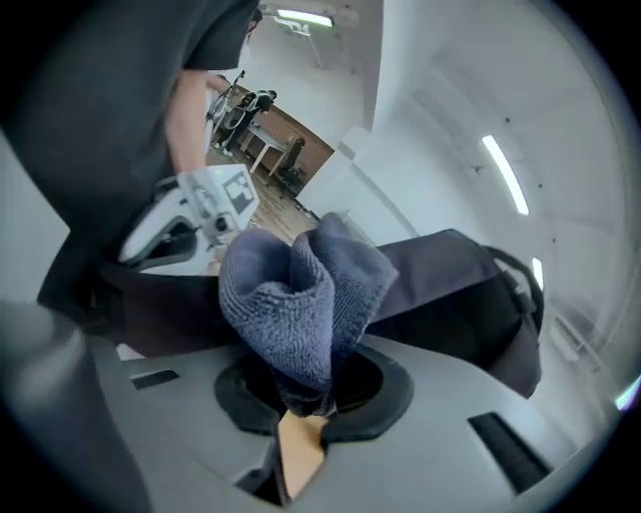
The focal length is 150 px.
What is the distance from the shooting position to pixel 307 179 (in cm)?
324.8

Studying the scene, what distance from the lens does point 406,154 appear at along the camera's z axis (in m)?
2.413

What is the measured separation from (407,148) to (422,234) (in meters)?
1.839

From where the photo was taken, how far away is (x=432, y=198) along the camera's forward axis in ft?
8.588

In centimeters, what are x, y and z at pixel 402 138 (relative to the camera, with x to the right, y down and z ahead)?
(163.9, -225.5, 229.3)

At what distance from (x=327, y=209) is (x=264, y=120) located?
2.669 metres

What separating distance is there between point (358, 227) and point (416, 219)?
5.056 ft

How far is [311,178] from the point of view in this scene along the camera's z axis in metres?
3.113

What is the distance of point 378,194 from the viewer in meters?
2.935

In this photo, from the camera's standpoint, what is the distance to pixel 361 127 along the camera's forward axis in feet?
7.749

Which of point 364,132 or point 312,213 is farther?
point 312,213

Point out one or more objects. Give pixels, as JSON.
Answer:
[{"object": "cloth", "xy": [291, 300]}, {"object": "backpack", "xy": [452, 292]}]

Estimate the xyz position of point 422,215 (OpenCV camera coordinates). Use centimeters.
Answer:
(223.5, -83.6, 282.0)

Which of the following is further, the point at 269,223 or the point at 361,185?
the point at 361,185

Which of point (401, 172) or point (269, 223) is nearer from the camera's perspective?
point (269, 223)

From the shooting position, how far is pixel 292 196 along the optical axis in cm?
341.9

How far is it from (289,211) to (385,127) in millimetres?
2516

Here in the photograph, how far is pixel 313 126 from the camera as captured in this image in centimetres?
266.6
